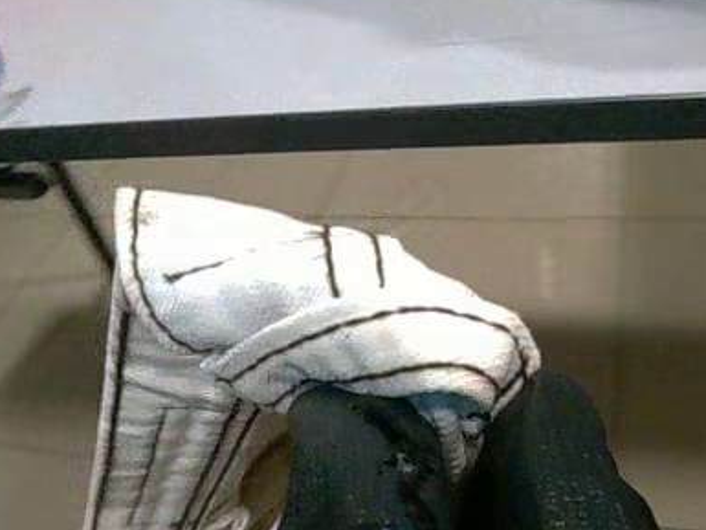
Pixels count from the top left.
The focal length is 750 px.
When pixel (46, 90) and pixel (378, 382) are compared by distance to the camera, the closer is pixel (378, 382).
Looking at pixel (215, 283) and pixel (167, 101), the camera sits closer to pixel (215, 283).
Pixel (96, 525) has a depth from the camera of 0.12 m.
The z-distance from the camera to pixel (272, 265) is 0.09 m.
